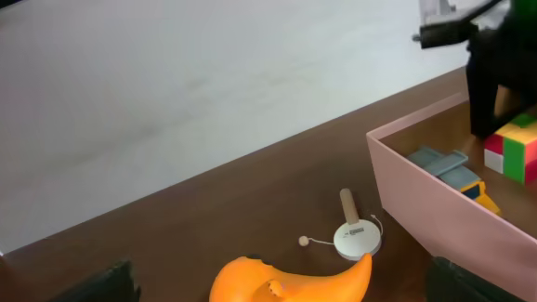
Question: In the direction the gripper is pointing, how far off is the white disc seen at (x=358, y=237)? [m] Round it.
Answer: 0.19 m

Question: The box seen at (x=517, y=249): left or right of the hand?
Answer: right

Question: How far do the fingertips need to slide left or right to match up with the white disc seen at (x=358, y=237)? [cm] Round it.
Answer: right 8 cm

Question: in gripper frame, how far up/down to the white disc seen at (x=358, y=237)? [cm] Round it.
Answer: down 14 cm

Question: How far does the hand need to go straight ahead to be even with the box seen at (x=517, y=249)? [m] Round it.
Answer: 0.07 m

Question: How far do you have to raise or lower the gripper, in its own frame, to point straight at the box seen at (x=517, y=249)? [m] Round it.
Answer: down 0.05 m

